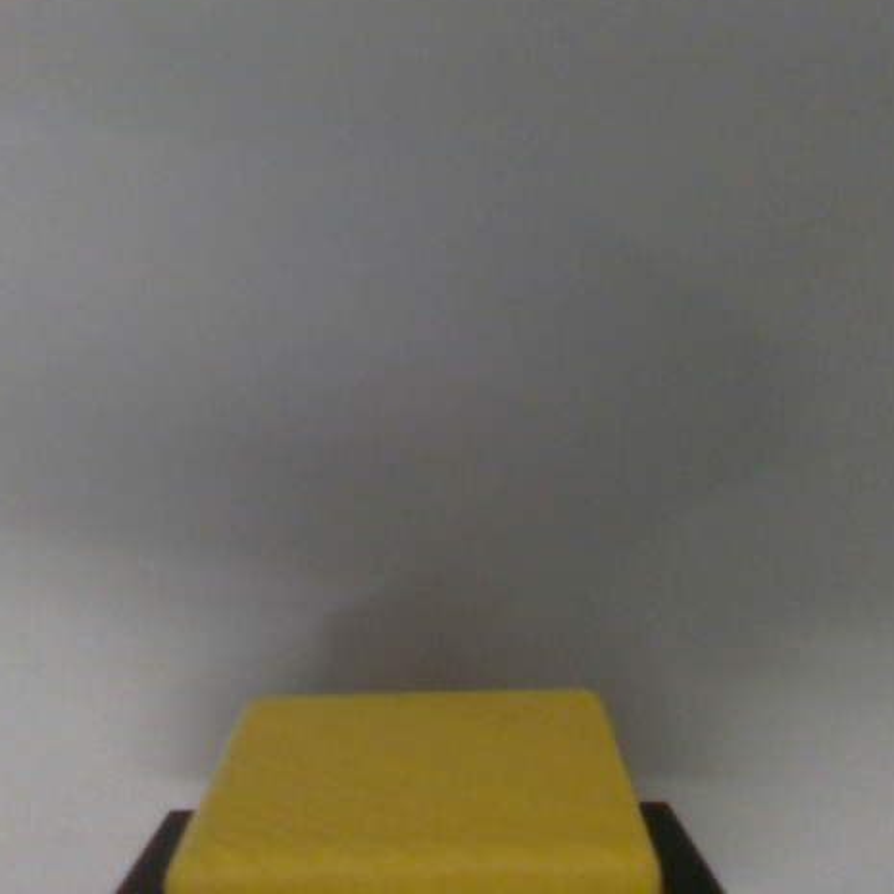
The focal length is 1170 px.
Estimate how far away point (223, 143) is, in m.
0.15
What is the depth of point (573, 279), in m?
0.15
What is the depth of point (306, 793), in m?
0.12
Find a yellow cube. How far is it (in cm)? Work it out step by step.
Pixel: (412, 793)
Opposite edges: (210, 792), (631, 792)
Apparent span = 631 - 210 = 421 px
True span ≈ 4.3 cm
Depth = focal length × true span / apparent span = 1170 × 4.3 / 421 = 12.0 cm
